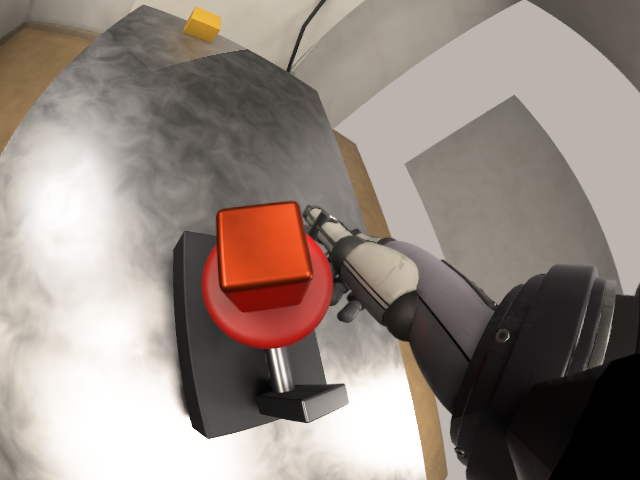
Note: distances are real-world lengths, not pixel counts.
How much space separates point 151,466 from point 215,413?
110mm

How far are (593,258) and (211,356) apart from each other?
5.059 meters

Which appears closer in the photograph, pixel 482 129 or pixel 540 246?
pixel 540 246

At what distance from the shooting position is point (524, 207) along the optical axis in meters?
3.345

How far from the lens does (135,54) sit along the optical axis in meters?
0.290

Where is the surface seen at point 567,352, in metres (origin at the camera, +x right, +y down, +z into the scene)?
(0.040, 0.018, 0.023)

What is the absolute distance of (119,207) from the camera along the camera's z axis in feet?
0.707

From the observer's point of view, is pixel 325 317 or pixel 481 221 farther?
pixel 481 221

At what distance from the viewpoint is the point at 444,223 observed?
14.656ft

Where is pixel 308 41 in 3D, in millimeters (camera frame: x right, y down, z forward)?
(-86, -1476, 1441)

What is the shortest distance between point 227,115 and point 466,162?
509.5 cm

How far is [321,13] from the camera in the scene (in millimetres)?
1235

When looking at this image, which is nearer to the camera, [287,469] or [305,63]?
[287,469]

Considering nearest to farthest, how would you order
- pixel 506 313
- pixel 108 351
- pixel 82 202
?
pixel 506 313, pixel 108 351, pixel 82 202

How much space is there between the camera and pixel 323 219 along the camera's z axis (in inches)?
4.95

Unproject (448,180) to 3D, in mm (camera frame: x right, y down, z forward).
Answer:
(2602, -1205, 4488)

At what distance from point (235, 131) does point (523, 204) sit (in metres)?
4.809

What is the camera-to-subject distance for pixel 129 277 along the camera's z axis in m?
0.200

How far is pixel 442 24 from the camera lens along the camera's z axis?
153.6cm

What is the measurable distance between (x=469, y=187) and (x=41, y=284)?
5230mm

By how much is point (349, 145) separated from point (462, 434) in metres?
3.490

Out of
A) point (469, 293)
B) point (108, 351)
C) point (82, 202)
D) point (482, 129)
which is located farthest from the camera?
point (482, 129)

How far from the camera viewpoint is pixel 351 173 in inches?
111.69
